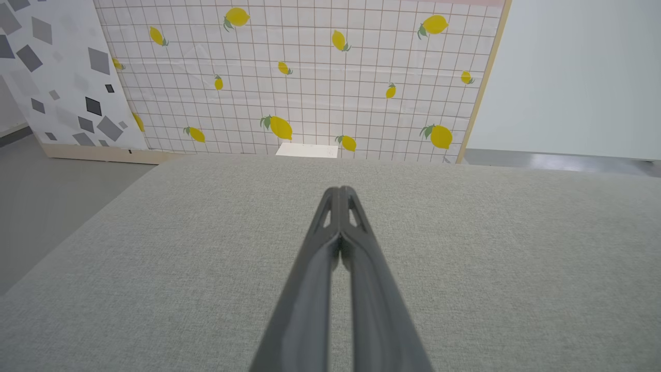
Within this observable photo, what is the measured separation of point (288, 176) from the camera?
39.0 cm

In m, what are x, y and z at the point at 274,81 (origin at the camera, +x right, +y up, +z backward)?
(-0.189, 0.327, -0.861)

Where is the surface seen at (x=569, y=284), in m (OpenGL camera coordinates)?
(0.231, -0.104, -0.228)

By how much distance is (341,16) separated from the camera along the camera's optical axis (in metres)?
0.741

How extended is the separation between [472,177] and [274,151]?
30.30 inches

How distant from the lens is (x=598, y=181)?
1.320 ft

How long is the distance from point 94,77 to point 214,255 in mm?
1099

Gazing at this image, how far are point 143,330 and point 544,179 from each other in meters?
0.564

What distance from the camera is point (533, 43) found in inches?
33.72

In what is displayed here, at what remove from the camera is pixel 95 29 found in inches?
31.65

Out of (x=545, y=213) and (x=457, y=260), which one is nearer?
(x=457, y=260)

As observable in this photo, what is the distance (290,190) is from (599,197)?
460 mm

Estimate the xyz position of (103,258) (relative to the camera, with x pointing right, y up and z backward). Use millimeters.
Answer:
(-244, -89, -260)

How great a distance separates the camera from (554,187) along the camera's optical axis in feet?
1.237

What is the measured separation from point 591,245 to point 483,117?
2.879 feet

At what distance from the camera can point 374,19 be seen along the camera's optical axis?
0.740 metres

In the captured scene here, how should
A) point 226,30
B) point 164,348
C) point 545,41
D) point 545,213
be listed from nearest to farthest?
1. point 164,348
2. point 545,213
3. point 226,30
4. point 545,41

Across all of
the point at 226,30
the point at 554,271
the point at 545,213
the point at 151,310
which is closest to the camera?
the point at 151,310

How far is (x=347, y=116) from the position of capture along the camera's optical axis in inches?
35.81

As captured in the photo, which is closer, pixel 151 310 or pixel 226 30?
pixel 151 310

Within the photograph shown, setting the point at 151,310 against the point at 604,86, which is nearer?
the point at 151,310

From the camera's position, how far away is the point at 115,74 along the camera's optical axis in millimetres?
890

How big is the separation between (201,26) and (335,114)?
0.514 m
